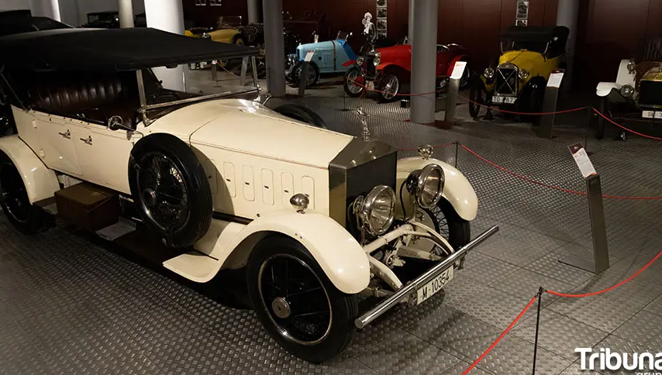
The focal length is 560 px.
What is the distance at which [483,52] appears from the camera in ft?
46.1

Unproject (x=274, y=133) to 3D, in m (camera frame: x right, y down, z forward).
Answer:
(-0.38, -0.36, 3.77)

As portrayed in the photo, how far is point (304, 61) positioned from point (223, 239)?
8.79m

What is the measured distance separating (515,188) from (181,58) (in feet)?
12.4

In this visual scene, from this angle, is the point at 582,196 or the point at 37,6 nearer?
the point at 582,196

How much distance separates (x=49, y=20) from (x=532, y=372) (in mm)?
7666

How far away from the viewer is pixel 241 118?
4.01m

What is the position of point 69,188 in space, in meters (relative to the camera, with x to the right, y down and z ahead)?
(-2.19, 0.01, 4.70)

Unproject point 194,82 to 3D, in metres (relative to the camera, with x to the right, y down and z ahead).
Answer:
(-3.39, -2.60, 13.89)

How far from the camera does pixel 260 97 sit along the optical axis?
4792 millimetres

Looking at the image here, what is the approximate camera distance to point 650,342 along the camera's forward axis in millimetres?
3382

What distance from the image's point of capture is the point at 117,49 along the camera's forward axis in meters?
4.27

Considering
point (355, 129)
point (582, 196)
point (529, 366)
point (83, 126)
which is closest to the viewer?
point (529, 366)

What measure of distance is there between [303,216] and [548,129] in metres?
6.28

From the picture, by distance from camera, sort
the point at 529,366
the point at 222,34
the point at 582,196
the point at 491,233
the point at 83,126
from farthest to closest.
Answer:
the point at 222,34, the point at 582,196, the point at 83,126, the point at 491,233, the point at 529,366

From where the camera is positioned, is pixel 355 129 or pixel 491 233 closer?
pixel 491 233

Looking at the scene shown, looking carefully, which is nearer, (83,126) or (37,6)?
(83,126)

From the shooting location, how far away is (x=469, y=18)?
1397 centimetres

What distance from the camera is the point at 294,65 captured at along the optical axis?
13217 millimetres

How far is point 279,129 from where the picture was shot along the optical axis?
3.83 meters

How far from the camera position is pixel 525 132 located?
8.64 metres

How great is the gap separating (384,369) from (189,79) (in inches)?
493

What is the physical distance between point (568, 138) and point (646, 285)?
462 cm
